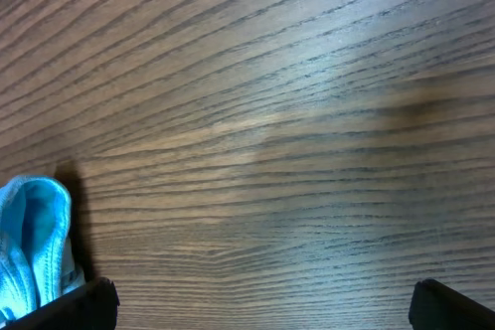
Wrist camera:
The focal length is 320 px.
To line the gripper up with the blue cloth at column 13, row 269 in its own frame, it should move 147 millimetres to the left and 56 millimetres down.
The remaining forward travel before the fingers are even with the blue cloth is 75 millimetres.
